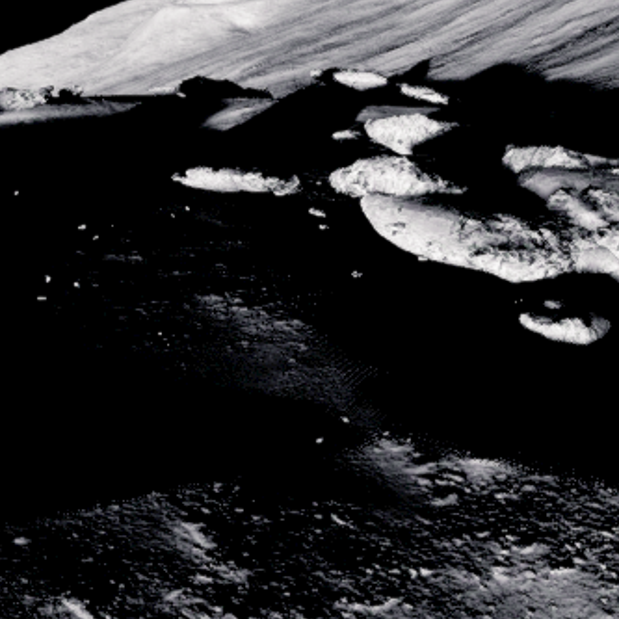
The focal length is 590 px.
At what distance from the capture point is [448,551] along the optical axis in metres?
1.95

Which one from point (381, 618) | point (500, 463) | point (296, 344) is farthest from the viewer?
point (296, 344)

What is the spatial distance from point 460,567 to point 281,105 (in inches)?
628

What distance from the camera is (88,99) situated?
994 inches

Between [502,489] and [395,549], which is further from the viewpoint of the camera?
[502,489]

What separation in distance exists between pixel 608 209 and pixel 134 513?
4.50 metres

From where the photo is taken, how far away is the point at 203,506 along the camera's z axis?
2200 mm

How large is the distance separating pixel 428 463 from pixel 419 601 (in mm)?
675

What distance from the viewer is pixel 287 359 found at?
10.9ft

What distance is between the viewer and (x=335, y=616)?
1.74m

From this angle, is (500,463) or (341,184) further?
(341,184)

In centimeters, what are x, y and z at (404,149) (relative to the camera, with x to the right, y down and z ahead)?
(131, -203, 825)

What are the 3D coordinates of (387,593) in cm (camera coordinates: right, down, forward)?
(26, 93, 180)

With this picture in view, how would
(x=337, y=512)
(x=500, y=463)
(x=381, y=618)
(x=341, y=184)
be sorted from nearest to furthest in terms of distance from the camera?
(x=381, y=618) < (x=337, y=512) < (x=500, y=463) < (x=341, y=184)

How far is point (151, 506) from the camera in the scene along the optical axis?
2211mm

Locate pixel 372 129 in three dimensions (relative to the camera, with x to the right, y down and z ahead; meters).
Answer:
(0.91, -2.32, 8.43)

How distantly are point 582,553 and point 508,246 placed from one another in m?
2.79

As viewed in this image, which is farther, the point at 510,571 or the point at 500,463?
the point at 500,463

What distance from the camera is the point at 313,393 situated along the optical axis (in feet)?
9.71

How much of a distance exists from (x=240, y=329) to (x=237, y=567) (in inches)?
77.2

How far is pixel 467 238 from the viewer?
14.3ft

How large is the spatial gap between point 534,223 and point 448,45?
163 ft

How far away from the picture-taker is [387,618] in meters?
1.72
